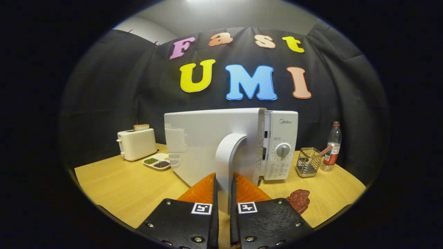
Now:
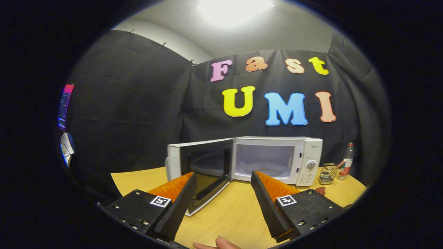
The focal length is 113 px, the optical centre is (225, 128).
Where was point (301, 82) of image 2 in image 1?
[270, 56]
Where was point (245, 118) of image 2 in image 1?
[203, 93]
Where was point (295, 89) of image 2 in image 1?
[262, 62]
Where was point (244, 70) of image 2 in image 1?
[207, 45]
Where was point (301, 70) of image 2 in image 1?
[272, 46]
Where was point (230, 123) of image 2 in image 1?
[186, 101]
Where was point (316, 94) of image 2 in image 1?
[288, 68]
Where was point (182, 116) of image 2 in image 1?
[139, 98]
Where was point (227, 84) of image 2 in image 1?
[187, 60]
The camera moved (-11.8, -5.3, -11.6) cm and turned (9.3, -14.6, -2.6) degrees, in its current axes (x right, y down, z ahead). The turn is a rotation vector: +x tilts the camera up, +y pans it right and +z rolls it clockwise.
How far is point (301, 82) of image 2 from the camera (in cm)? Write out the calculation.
In image 1: (270, 56)
Lens distortion: too large to triangulate
Depth ≈ 73.8 cm
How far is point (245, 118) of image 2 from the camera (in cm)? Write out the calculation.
In image 1: (203, 93)
Lens distortion: too large to triangulate
Depth ≈ 92.1 cm
